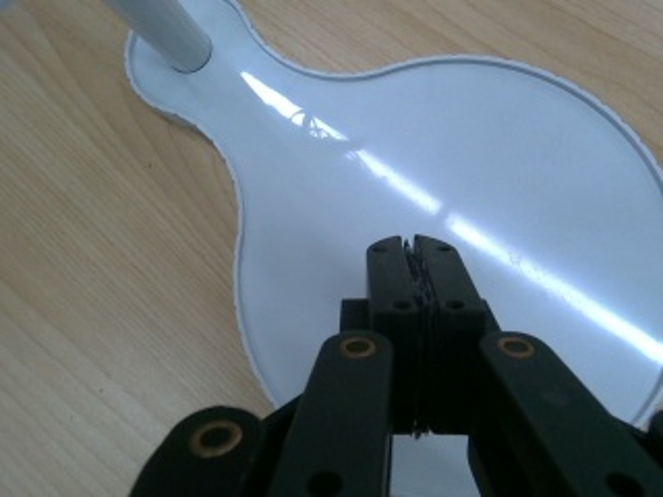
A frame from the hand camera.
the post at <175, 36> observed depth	17.8 centimeters.
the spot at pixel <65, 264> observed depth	21.5 centimeters.
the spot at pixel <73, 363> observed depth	21.0 centimeters.
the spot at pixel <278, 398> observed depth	17.4 centimeters.
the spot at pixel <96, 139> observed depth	21.8 centimeters.
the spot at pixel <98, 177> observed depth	21.6 centimeters.
